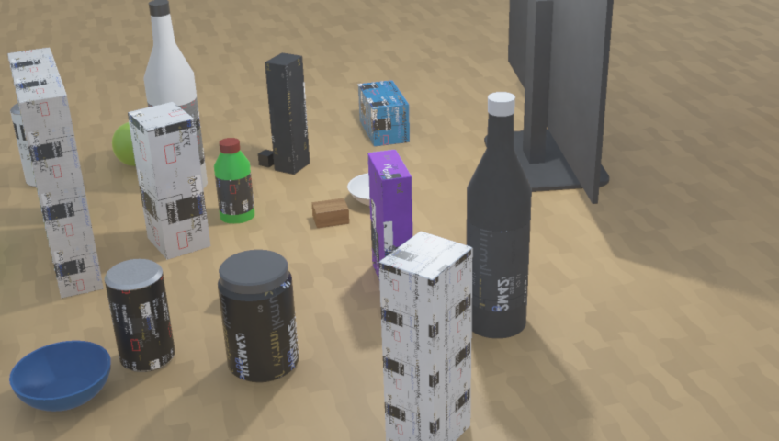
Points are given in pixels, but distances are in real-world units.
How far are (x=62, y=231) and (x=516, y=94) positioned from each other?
0.961 meters

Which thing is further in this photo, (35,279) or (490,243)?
(35,279)

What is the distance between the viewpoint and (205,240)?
4.797ft

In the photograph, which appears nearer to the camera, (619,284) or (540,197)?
(619,284)

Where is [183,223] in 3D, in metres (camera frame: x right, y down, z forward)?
(-0.290, 0.005, 1.432)

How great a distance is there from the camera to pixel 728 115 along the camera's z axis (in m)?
1.840

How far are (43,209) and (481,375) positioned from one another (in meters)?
0.591

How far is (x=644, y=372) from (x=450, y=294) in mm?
323

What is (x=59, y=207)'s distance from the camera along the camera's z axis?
4.275 feet

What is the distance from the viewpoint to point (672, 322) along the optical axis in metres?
1.270

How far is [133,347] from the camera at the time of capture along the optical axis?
1189mm

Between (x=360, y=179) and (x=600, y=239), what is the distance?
15.24 inches

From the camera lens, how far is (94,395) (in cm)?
114.3

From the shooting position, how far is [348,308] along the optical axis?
1.319m

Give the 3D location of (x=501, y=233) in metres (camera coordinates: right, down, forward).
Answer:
(0.129, 0.015, 1.180)

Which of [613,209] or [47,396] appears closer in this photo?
[47,396]

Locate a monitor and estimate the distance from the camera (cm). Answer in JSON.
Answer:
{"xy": [561, 90], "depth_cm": 152.4}

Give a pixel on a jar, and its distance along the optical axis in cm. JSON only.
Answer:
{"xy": [258, 315], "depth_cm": 113.5}

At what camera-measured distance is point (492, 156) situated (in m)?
1.159
